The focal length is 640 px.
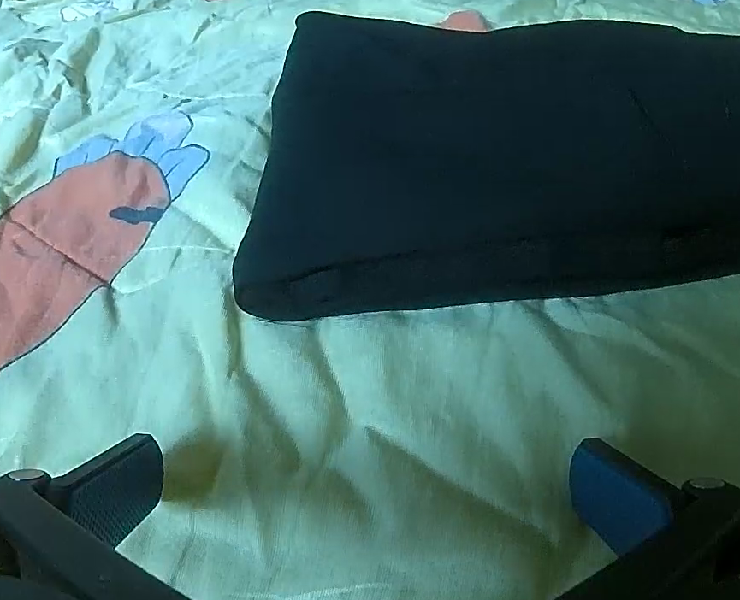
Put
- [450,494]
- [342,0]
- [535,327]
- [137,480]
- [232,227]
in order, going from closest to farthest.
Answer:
1. [137,480]
2. [450,494]
3. [535,327]
4. [232,227]
5. [342,0]

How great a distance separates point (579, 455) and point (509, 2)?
39.3 centimetres

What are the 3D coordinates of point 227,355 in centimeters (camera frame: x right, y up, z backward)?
(-4.3, -1.7, -18.8)

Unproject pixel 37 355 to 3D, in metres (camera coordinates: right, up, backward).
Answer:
(-0.112, -0.019, -0.194)

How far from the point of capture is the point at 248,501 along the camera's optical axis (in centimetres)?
15.0

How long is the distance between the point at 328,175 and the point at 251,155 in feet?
0.225

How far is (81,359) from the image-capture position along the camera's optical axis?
0.630ft

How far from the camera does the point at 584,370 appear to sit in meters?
0.173

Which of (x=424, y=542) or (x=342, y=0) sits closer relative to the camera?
(x=424, y=542)

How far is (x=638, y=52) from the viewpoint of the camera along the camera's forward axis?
0.278 m

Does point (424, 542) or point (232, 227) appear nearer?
point (424, 542)

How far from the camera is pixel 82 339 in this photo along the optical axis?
199 millimetres

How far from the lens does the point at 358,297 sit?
19.2 cm

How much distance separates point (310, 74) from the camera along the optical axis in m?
0.288

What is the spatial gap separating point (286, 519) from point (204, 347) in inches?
2.65

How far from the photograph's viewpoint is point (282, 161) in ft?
0.755

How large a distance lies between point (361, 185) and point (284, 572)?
0.413 feet
